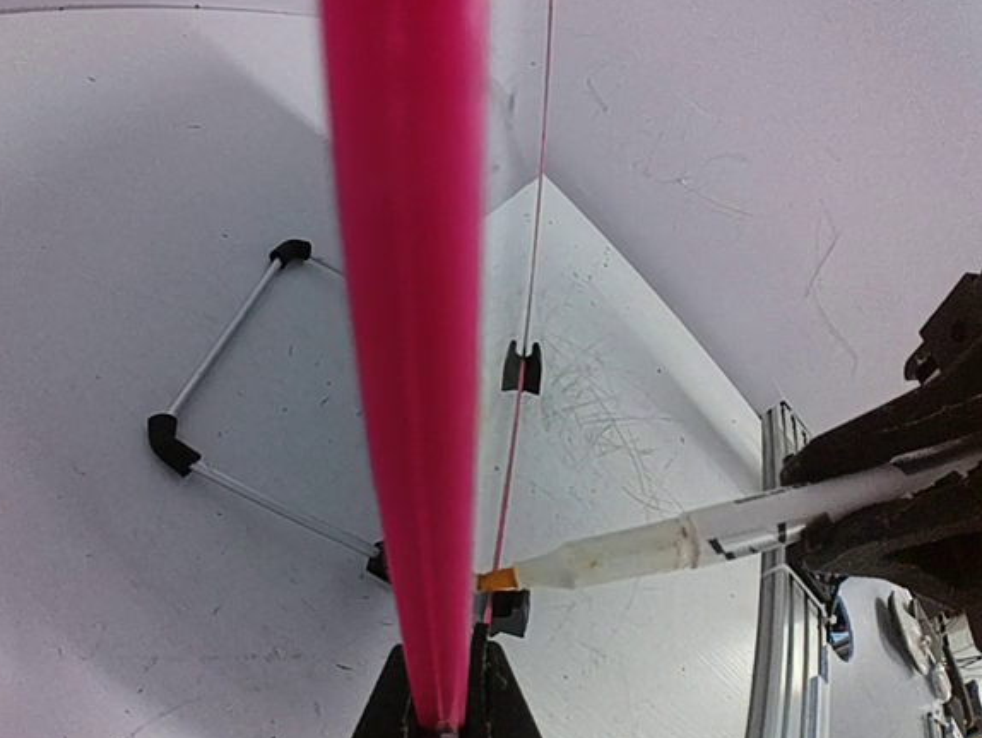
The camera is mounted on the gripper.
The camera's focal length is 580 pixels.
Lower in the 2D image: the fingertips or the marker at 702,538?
the fingertips
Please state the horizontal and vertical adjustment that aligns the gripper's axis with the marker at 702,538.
4.2 cm to the right, 2.3 cm up
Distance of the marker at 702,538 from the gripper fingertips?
approximately 4.8 cm
